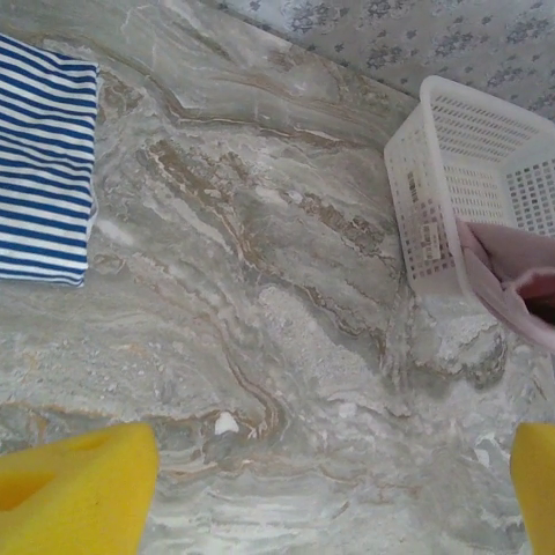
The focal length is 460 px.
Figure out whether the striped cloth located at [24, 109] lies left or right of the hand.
Left
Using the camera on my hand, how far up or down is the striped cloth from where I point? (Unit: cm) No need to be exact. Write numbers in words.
Up by four centimetres
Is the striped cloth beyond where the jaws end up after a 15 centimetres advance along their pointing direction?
Yep
